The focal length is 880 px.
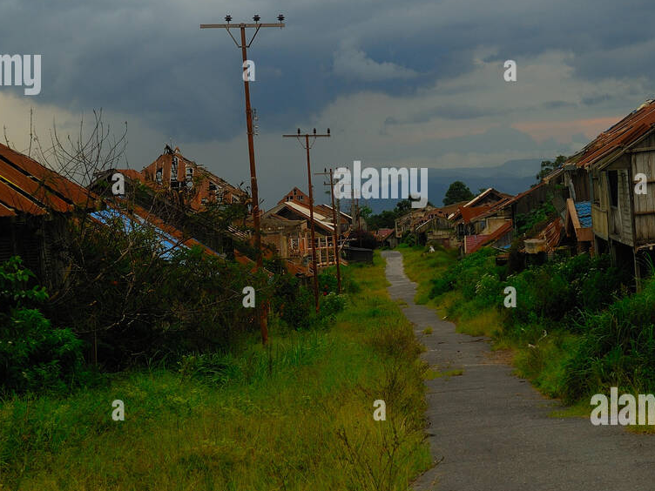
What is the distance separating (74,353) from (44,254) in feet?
9.39

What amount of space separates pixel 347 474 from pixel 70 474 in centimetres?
291

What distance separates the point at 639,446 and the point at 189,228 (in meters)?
21.0

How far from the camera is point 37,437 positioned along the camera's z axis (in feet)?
33.2

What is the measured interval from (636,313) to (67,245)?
9926mm

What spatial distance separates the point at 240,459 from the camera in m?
10.1

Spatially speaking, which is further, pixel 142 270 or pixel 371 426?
pixel 142 270

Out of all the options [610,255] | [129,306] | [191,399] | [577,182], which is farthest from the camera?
[577,182]

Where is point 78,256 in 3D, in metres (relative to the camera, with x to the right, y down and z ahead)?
(-4.29, 0.18, 15.59)

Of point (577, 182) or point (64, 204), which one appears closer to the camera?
point (64, 204)

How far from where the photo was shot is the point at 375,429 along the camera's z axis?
37.6 feet

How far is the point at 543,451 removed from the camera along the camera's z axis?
10500 millimetres

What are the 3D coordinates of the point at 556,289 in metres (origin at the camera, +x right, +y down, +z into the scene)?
(6.80, 1.31, 25.99)

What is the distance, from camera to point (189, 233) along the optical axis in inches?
1123

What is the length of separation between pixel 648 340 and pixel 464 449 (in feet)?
13.7

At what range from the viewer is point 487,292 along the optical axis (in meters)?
35.9

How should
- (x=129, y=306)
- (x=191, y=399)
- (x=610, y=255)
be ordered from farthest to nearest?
(x=610, y=255) → (x=129, y=306) → (x=191, y=399)

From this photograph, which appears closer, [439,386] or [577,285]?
[439,386]

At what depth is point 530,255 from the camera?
37376 mm

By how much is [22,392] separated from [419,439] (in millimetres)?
5417

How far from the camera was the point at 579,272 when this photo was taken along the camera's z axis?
88.3 feet

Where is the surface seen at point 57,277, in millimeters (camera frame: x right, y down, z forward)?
(-4854, 568, 16261)

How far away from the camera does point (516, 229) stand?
58.9m
